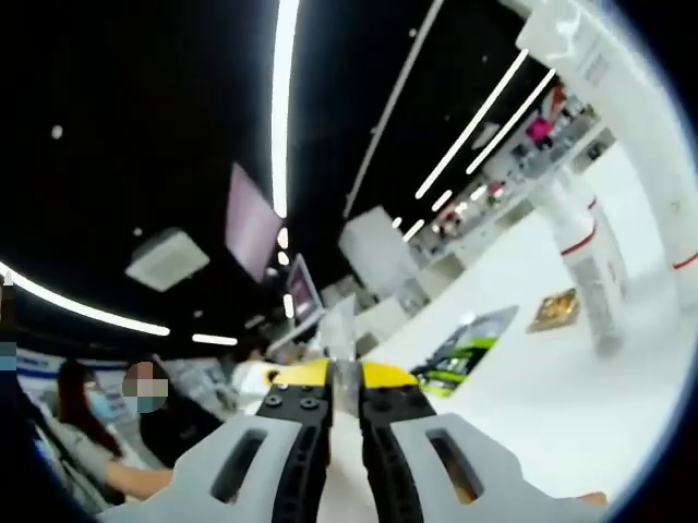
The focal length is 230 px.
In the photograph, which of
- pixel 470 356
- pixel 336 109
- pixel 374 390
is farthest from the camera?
pixel 336 109

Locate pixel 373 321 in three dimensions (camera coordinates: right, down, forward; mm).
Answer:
(247, 576, 2101)

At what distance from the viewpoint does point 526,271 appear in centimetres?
31.9

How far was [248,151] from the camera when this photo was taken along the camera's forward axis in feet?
7.000

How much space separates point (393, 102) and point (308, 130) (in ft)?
3.761

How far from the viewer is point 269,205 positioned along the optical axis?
821mm

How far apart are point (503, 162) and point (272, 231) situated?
16.335ft

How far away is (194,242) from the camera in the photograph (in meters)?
2.403

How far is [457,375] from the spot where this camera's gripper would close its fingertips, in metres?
0.159

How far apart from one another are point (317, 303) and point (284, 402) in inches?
30.94

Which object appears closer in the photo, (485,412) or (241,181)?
(485,412)

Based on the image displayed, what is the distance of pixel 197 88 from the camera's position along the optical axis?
3.914ft

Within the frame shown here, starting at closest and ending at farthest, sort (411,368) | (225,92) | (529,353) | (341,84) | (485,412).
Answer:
(485,412) < (529,353) < (411,368) < (225,92) < (341,84)

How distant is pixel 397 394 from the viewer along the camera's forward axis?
7.4 cm

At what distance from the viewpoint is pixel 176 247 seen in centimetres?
218.2

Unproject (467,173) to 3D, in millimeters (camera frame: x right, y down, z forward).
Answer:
(2588, -1860, 4271)

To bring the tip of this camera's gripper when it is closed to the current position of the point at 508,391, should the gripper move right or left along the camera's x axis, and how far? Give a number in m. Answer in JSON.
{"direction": "right", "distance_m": 0.118}

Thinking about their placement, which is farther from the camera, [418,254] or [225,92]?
[418,254]

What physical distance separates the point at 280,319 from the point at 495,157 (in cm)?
582.6

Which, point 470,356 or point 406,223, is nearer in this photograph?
point 470,356

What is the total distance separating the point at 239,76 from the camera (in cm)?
132.5

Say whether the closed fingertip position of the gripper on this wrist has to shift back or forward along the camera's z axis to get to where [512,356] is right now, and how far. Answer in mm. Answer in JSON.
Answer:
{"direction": "forward", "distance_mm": 40}

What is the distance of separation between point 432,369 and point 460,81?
13.330ft

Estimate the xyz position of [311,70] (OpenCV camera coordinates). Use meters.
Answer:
(-0.352, -1.881, 1.708)

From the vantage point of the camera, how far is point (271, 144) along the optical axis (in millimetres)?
1963

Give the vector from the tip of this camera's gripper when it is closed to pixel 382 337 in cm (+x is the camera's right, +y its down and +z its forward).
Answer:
(31.1, 64.9, 189.5)

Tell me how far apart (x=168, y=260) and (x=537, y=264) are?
10.369 ft
